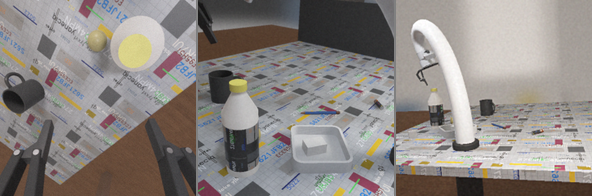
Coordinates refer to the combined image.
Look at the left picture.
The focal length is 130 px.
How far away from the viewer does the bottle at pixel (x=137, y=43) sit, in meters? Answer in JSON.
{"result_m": 0.127}
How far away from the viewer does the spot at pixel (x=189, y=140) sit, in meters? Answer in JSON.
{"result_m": 1.046}
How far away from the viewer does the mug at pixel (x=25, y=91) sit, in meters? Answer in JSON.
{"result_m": 0.351}
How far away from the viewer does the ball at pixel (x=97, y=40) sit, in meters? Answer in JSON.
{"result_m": 0.274}
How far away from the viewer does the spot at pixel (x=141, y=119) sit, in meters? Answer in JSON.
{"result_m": 0.370}
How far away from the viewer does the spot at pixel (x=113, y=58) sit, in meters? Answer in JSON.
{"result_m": 0.189}
